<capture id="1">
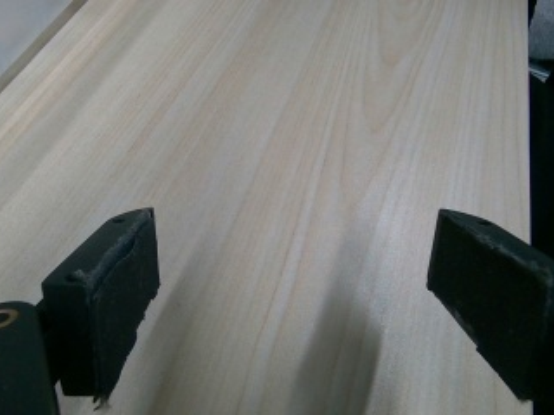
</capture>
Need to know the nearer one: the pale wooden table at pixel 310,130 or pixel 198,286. pixel 198,286
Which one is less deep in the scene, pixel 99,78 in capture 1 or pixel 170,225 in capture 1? pixel 170,225 in capture 1
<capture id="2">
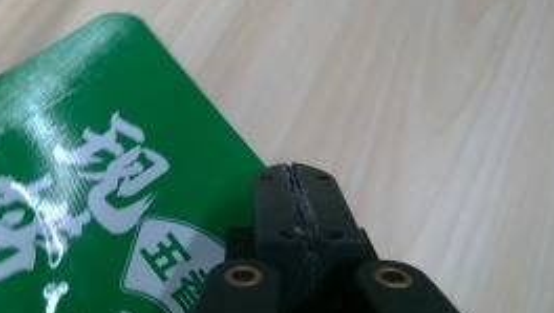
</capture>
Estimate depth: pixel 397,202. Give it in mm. 124
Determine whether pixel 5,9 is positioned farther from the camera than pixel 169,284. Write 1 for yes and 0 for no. 1
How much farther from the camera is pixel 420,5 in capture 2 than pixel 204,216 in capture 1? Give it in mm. 23
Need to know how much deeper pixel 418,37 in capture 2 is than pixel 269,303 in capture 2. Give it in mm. 83
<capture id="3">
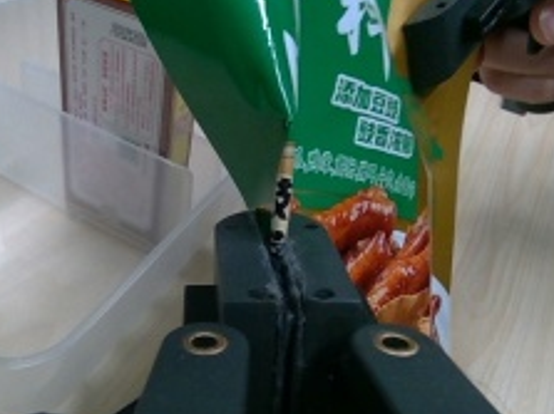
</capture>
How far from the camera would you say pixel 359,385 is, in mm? 69
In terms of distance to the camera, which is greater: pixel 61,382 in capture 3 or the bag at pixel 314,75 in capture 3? pixel 61,382 in capture 3
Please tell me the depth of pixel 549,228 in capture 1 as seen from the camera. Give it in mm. 235
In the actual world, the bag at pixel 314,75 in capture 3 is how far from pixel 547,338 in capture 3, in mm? 240
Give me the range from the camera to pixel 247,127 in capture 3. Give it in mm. 111
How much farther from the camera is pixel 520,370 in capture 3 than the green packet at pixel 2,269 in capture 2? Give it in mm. 176
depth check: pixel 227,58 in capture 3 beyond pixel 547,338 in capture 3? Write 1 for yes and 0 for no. 0
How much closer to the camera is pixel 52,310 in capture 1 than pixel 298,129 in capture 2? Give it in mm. 67
